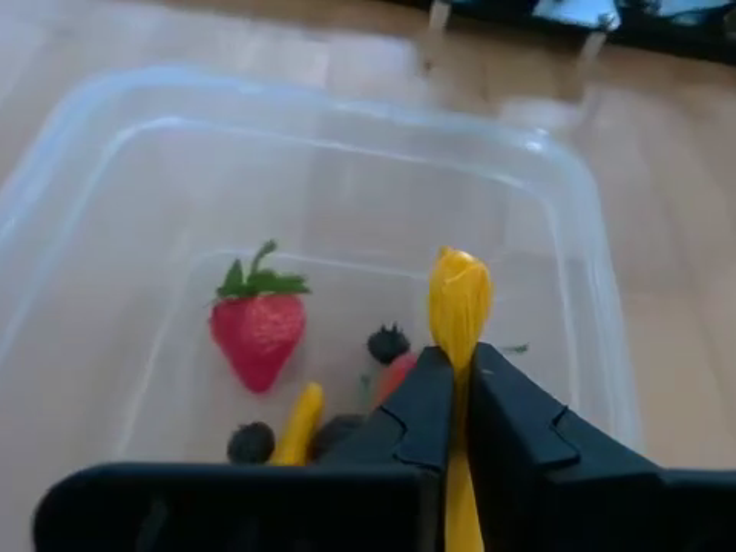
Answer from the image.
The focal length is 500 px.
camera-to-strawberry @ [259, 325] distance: 0.164 m
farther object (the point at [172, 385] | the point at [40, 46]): the point at [40, 46]
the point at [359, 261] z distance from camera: 0.217 m
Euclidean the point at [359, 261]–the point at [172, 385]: 0.087 m
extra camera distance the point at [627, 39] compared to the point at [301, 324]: 0.174 m
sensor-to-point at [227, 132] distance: 0.244 m
